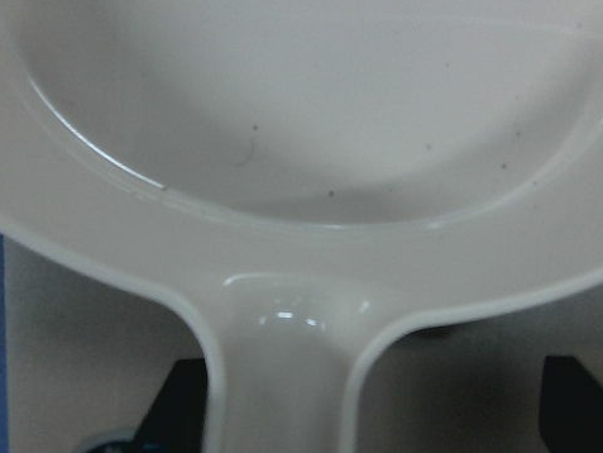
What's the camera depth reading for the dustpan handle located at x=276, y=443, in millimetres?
141
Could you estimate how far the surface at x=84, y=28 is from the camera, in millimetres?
169
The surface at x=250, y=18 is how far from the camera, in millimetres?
168
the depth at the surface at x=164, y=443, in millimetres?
105
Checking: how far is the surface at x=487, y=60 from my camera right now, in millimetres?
168
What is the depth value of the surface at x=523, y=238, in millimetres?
154
